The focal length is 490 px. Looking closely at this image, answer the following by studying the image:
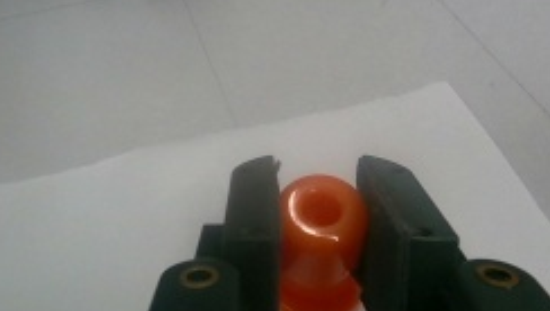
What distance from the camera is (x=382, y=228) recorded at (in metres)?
0.080

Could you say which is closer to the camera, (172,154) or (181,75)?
(172,154)

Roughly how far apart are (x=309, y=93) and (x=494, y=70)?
0.206 ft

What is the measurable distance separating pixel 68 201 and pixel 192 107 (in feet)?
0.155

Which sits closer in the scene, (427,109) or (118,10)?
(427,109)

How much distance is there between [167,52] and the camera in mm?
173

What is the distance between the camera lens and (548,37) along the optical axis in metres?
0.175

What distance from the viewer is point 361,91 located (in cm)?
15.9

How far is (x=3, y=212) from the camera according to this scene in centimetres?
13.1

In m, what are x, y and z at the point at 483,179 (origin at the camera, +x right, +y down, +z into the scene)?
(0.058, 0.007, 0.136)

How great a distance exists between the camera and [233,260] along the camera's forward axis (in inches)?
2.74

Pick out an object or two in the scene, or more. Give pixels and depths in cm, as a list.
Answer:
- orange stamp (316,255): 8.6 cm

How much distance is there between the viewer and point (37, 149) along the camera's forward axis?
0.480ft

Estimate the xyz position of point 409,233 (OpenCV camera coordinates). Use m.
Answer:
(0.020, 0.011, 0.072)

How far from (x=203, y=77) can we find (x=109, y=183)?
0.049 m

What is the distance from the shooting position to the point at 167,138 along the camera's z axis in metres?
0.148

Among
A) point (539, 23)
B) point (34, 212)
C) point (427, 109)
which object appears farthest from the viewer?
point (539, 23)

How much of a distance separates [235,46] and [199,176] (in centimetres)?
5.8
